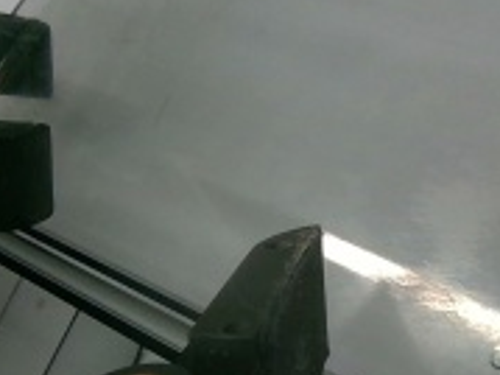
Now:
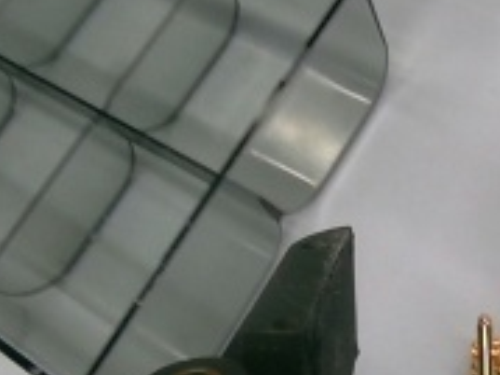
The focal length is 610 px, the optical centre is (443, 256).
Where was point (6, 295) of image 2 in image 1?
out of view
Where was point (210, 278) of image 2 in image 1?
out of view
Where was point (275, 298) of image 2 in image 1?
on the gripper
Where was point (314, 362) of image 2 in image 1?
on the gripper
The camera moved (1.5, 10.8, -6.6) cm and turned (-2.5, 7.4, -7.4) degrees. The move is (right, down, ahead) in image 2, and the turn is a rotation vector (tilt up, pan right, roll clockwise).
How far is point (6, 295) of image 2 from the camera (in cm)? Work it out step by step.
In image 1: out of view, so can't triangulate
Estimated depth ≈ 17.4 cm
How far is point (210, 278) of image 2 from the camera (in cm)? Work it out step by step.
In image 1: out of view, so can't triangulate
Estimated depth ≈ 15.3 cm
